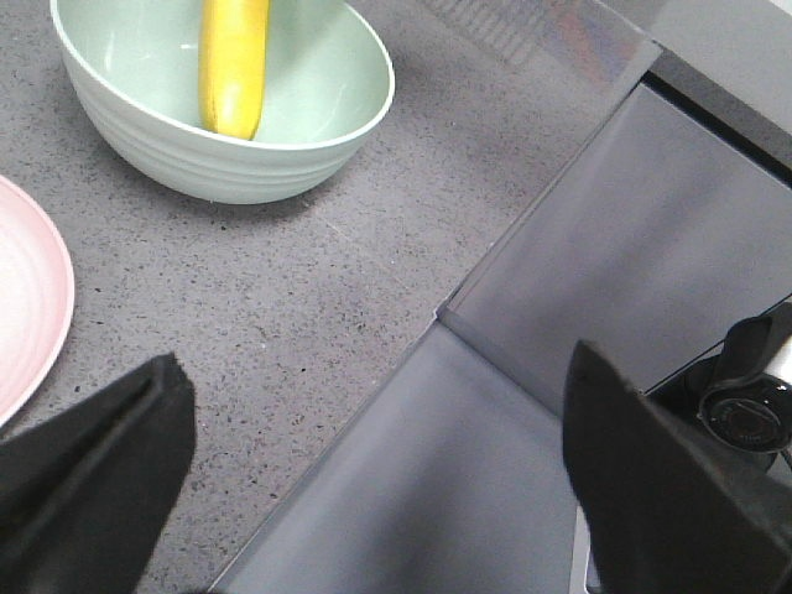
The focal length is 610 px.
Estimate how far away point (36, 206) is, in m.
0.32
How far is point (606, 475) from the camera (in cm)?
9.3
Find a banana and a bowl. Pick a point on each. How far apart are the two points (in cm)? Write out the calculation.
Banana: at (232, 46), depth ≈ 38.4 cm
Bowl: at (130, 50), depth ≈ 40.1 cm
Gap across the image ≈ 7.1 cm
Depth gap = 40.1 - 38.4 = 1.7 cm
Distance = sqrt(gap across the image^2 + depth gap^2) = sqrt(7.1^2 + 1.7^2) = 7.3 cm
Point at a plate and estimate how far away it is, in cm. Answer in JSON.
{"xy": [37, 275], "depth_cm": 31.1}
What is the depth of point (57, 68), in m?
0.42
